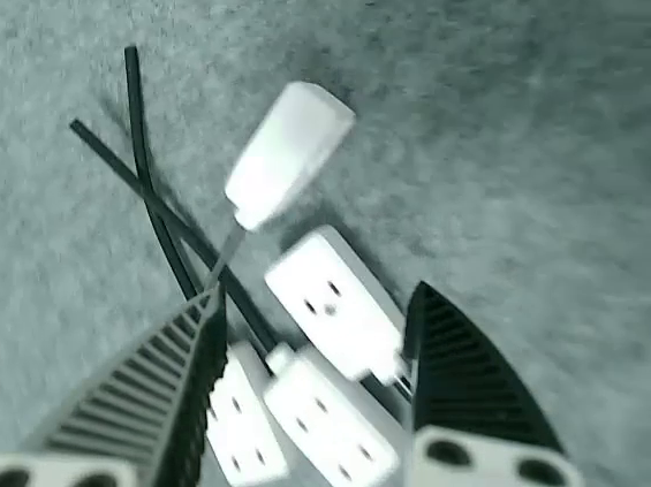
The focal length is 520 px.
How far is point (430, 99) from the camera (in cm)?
18.6
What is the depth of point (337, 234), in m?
0.200
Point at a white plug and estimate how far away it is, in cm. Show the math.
Pixel: (288, 152)
Edge pixels: (236, 219), (329, 92)
Apparent span = sqrt((329 - 236)^2 + (219 - 92)^2) = 157 px
Actual span: about 6.3 cm
Depth = focal length * actual span / apparent span = 520 * 6.3 / 157 = 20.9 cm
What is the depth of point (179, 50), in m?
0.217
